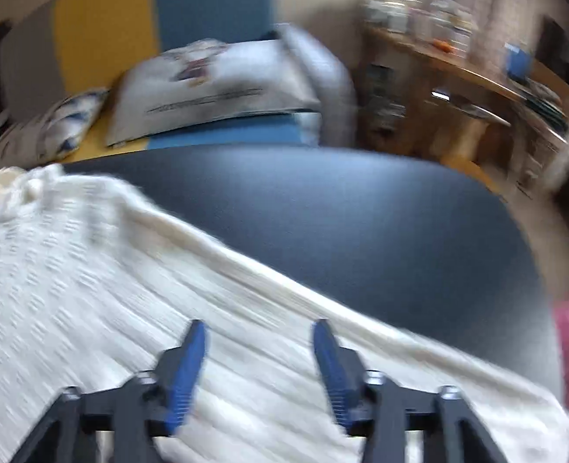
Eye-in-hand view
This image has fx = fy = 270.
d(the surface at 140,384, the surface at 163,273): 97 millimetres
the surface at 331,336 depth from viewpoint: 98 millimetres
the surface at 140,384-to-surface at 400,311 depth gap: 101 millimetres
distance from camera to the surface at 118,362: 117 millimetres
